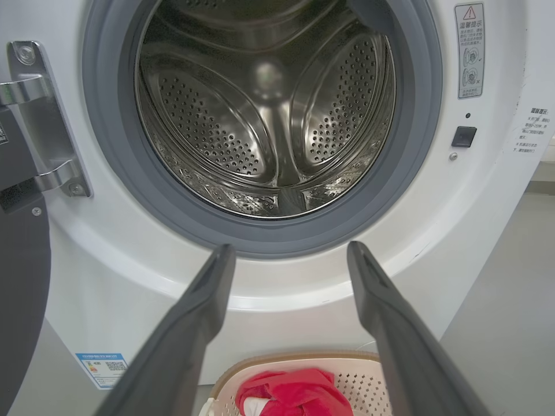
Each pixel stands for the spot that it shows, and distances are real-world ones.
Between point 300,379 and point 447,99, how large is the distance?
41.8cm

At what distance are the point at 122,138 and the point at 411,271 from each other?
15.24 inches

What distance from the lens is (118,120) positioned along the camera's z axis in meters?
0.288

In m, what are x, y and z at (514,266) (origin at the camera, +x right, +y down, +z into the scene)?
(0.818, 0.201, 0.886)

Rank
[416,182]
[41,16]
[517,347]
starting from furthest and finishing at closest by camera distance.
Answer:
1. [517,347]
2. [416,182]
3. [41,16]

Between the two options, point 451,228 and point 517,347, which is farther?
point 517,347

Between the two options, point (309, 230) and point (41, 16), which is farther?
point (309, 230)

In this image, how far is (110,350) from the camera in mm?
426

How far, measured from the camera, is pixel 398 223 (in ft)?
1.157

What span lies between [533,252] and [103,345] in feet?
4.403

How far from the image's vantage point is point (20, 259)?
0.240m

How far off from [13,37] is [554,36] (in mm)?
457

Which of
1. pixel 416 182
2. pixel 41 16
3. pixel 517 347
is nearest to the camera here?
pixel 41 16

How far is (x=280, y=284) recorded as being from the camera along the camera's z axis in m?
0.415

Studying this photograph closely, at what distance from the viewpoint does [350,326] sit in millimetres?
434

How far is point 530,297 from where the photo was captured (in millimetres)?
774

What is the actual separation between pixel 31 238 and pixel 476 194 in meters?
0.450

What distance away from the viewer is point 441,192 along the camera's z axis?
32.7cm

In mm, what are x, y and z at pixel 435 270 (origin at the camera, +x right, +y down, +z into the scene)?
(219, 86, 371)

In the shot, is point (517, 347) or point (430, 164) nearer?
point (430, 164)

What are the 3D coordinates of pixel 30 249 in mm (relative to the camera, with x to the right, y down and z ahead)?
(-210, 36, 248)

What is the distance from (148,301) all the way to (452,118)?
0.430m

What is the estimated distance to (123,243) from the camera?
0.357 metres
